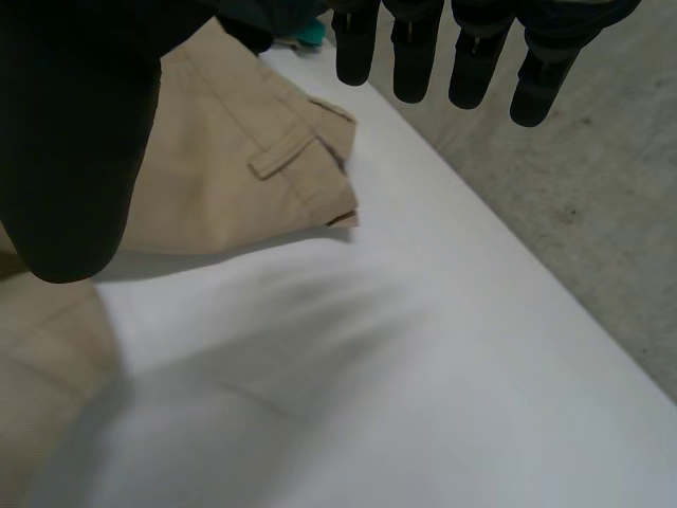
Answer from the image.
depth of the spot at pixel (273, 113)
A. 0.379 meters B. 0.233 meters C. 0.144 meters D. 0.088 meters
A. 0.379 meters
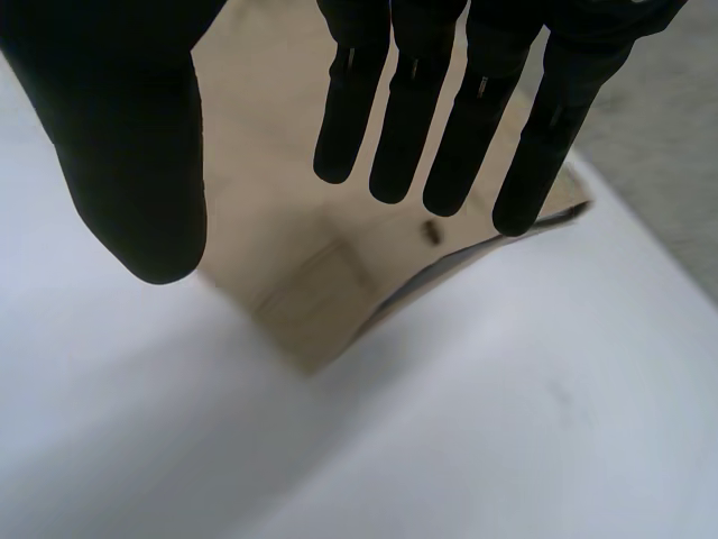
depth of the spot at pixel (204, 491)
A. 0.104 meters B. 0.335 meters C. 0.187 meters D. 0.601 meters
C. 0.187 meters
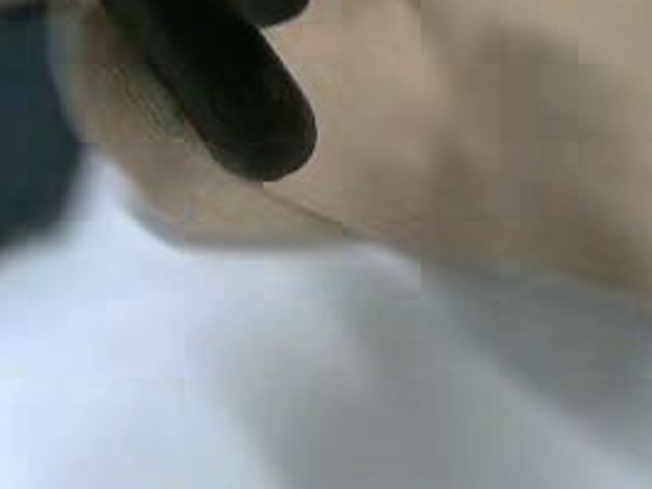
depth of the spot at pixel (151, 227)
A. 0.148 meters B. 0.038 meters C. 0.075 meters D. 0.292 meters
D. 0.292 meters
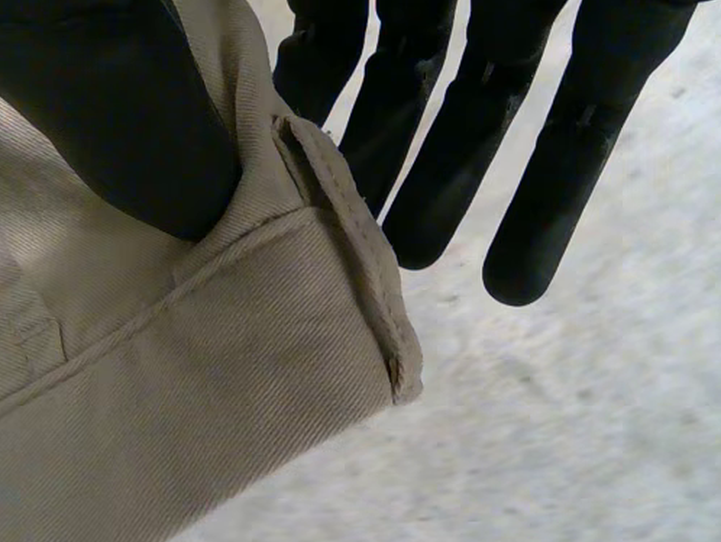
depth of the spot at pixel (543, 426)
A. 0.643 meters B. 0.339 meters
A. 0.643 meters
